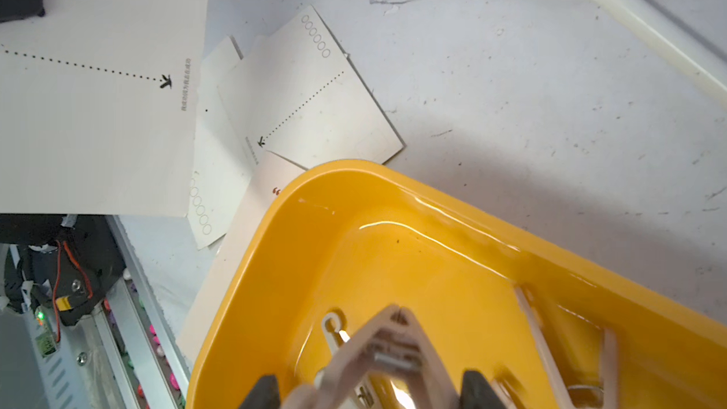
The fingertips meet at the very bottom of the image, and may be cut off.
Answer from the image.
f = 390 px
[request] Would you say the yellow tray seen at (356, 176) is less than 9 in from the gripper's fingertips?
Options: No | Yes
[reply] Yes
